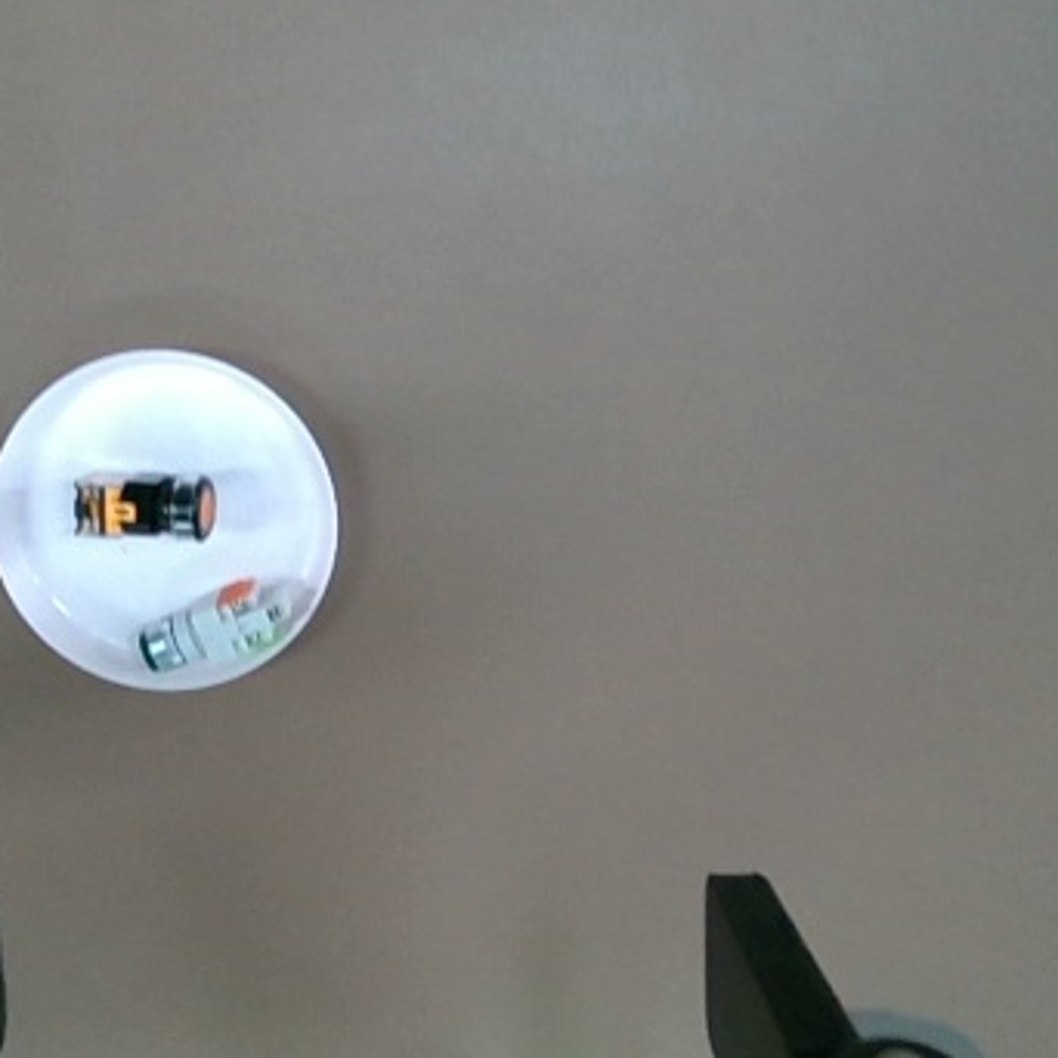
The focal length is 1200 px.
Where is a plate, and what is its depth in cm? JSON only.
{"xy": [159, 412], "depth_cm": 63.8}
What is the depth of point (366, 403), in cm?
64.8
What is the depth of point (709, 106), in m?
0.626
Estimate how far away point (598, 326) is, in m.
0.645
